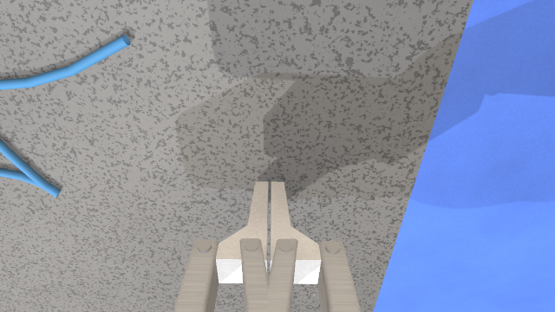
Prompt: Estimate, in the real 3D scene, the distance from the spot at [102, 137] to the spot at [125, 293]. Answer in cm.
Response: Straight line: 11.3 cm.

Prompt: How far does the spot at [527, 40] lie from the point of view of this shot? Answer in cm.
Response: Approximately 11.3 cm.

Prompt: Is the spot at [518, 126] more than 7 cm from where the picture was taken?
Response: yes

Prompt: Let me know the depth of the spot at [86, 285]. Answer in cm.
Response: It's 21.3 cm away.

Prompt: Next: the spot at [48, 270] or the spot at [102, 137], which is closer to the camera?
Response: The spot at [102, 137] sits closer.

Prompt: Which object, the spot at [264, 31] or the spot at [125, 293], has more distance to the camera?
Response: The spot at [125, 293], it's more distant.

